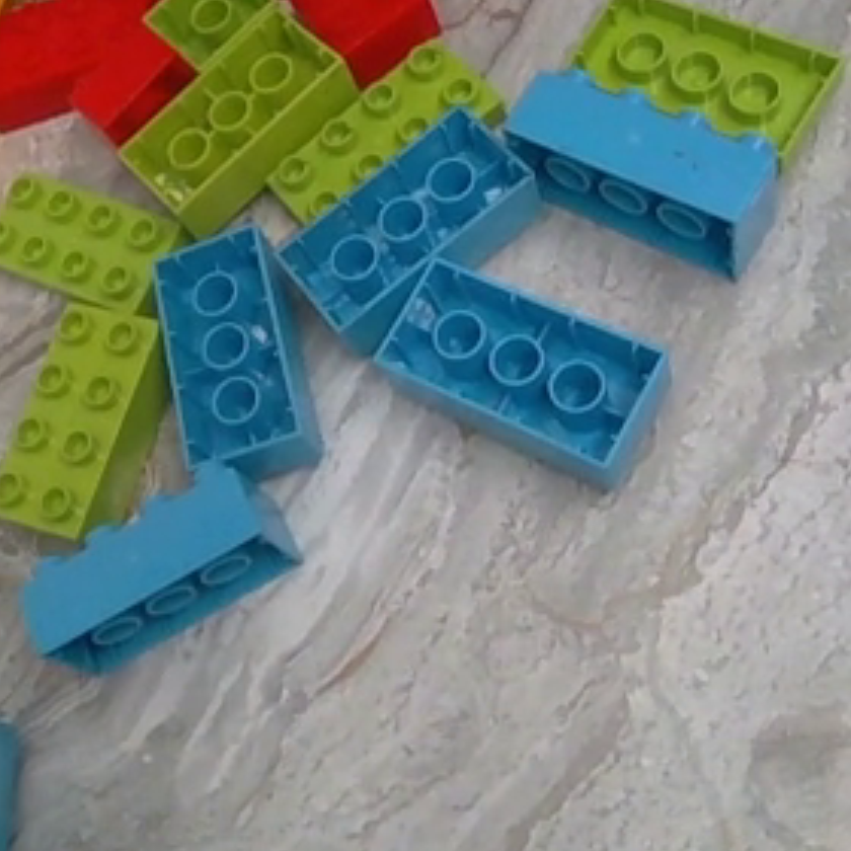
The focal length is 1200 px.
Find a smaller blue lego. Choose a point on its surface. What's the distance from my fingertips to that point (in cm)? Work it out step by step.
Where the fingertips would meet: at (323, 848), depth ≈ 9.3 cm
Smaller blue lego: at (214, 542), depth ≈ 28.3 cm
Forward = object depth - fingertip depth = 28.3 - 9.3 = 19.0 cm
Right of the fingertips ≈ -2.3 cm
Down from the fingertips ≈ -0.1 cm
Straight-line distance = √(forward² + right² + down²) = √(19.0² + (-2.3)² + (-0.1)²) = 19.1 cm
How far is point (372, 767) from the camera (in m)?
0.284
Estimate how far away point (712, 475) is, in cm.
28.2
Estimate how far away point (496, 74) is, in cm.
34.1
